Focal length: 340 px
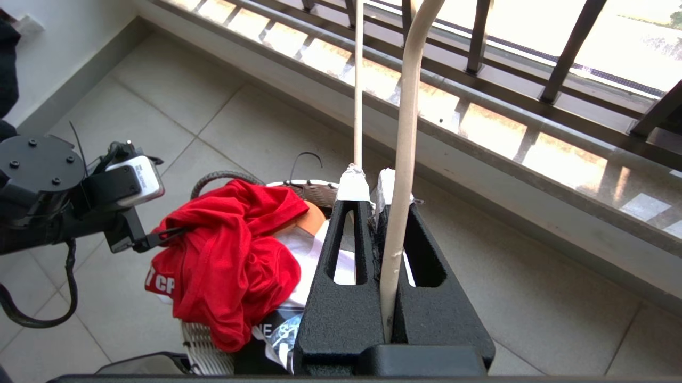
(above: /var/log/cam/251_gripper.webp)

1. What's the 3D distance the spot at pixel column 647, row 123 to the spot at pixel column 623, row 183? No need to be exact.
10 cm.
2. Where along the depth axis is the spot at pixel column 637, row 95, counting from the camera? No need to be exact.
53 cm.
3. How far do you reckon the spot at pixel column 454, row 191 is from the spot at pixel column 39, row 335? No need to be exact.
124 cm.
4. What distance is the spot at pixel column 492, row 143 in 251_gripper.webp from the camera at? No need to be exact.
60 cm.
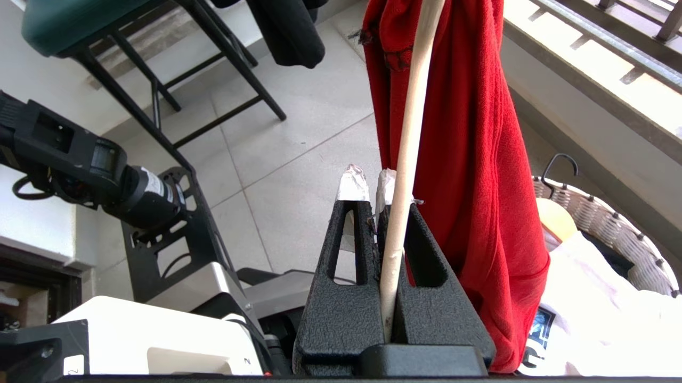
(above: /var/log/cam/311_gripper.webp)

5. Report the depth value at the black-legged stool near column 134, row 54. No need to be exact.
128 cm.
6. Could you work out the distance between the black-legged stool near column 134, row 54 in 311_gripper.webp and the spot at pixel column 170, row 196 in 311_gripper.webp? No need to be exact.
101 cm.
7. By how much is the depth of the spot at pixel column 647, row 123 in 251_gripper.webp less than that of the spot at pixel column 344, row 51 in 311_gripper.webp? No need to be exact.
90 cm.
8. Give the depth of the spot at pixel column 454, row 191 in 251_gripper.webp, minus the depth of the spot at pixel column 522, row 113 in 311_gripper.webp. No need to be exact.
-14 cm.
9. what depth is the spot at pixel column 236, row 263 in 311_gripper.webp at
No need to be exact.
110 cm.
